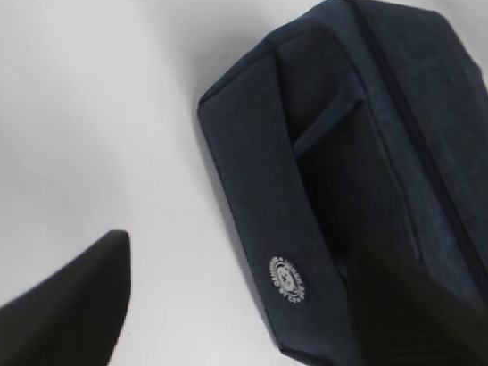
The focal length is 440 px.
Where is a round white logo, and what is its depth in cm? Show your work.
Position in the image: (286, 278)
Edge pixels: (272, 257), (301, 301)
Apparent span = √((301 - 272)² + (301 - 257)²) = 53 px
Real span ≈ 3.7 cm
Depth = focal length · real span / apparent span = 440 · 3.7 / 53 = 30.7 cm
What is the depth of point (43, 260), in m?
0.352
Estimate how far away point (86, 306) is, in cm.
8.6
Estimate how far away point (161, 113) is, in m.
0.406
